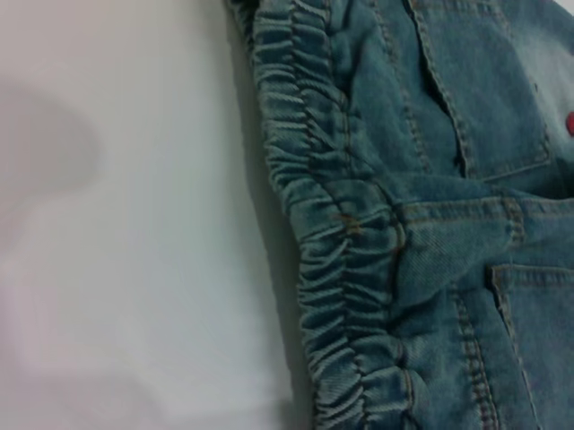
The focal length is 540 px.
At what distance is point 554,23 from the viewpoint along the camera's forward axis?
505 millimetres

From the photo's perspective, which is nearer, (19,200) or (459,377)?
(19,200)

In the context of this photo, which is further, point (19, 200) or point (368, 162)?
point (368, 162)

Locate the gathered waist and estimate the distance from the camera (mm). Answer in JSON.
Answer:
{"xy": [332, 243], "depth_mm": 240}

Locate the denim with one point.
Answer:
(466, 179)

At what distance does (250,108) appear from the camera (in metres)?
0.274

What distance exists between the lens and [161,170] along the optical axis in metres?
0.235

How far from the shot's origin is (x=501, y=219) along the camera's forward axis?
1.011ft

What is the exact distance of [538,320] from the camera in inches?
13.80

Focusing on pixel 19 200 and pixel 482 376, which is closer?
pixel 19 200

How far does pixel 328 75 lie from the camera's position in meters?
0.282

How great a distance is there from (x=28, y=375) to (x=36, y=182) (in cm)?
6.9

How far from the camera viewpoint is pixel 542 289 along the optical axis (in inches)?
14.18

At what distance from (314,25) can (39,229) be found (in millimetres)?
167

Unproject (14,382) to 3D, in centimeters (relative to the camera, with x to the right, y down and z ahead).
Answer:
(-8.8, 5.4, 18.2)

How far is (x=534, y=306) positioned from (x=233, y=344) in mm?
215

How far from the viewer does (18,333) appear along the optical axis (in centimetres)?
18.7

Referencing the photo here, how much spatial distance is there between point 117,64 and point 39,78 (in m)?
0.034

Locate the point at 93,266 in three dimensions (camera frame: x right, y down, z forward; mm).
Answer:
(-71, 18, 208)
